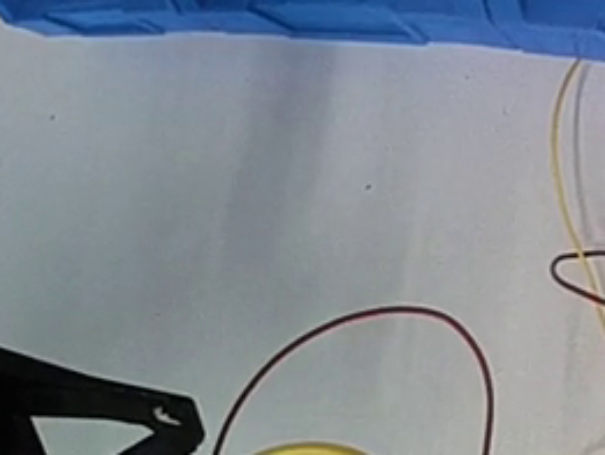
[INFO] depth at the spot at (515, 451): 297 millimetres
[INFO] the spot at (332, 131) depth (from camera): 370 millimetres
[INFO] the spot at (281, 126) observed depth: 388 millimetres
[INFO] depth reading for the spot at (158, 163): 432 millimetres
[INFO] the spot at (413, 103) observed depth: 349 millimetres
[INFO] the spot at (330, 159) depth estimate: 370 millimetres
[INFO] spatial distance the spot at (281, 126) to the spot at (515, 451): 187 millimetres
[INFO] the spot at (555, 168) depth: 308 millimetres
